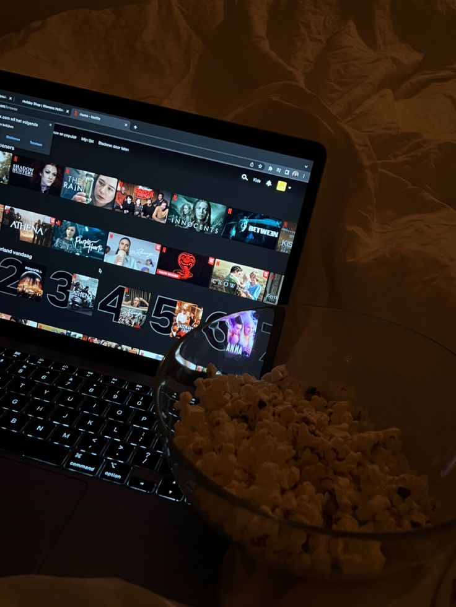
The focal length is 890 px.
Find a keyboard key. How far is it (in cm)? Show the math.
Location: (84, 463)
Edge pixels: (67, 461), (101, 464)
Apparent span = √((101 - 67)² + (464 - 461)²) = 34 px
Actual span ≈ 2.1 cm
Distance = focal length × actual span / apparent span = 890 × 2.1 / 34 = 55.0 cm
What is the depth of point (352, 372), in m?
0.564
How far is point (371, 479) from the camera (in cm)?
46.7
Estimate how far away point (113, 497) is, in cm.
54.0
